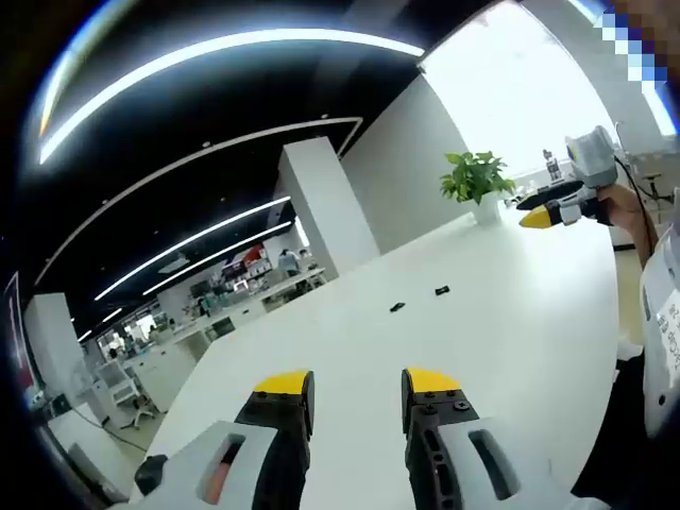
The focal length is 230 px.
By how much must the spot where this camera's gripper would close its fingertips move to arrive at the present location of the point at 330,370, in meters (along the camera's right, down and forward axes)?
(-0.026, 0.106, 0.188)

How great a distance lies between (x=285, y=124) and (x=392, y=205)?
208.5 centimetres

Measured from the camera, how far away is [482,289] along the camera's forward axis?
337mm

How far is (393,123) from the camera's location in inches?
106.85

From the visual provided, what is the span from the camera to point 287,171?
3.77 metres

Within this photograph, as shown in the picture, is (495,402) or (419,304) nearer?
(495,402)

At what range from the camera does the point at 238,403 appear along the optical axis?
0.954 ft

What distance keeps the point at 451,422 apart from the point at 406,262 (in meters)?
0.79

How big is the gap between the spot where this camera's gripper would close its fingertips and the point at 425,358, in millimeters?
164

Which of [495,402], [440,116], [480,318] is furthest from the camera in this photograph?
[440,116]

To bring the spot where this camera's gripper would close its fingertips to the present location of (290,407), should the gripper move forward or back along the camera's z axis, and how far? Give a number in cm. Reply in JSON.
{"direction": "back", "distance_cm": 5.1}

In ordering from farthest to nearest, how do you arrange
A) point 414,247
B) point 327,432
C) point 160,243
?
point 160,243, point 414,247, point 327,432

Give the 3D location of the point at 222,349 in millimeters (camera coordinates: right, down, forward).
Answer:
(-480, 312, 707)

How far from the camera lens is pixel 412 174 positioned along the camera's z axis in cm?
288.6

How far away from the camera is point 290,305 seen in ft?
3.31

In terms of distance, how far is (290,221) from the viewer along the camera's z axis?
5.38 meters

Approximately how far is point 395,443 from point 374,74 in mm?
3210

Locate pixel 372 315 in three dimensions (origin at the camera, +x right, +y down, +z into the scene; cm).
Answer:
(4.8, 10.4, 47.1)

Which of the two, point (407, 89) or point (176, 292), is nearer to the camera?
point (407, 89)

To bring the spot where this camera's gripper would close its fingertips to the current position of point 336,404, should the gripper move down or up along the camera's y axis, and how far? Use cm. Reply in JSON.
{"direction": "down", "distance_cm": 11.1}

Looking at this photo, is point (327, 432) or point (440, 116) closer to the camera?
point (327, 432)

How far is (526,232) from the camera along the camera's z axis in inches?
19.25

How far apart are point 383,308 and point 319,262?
3818 millimetres

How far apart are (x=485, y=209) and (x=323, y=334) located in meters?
0.88

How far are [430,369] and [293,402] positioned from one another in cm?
19.1

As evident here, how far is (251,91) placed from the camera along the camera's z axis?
1.77 meters

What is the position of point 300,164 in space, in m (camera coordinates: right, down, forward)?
(-0.870, -1.785, 3.574)
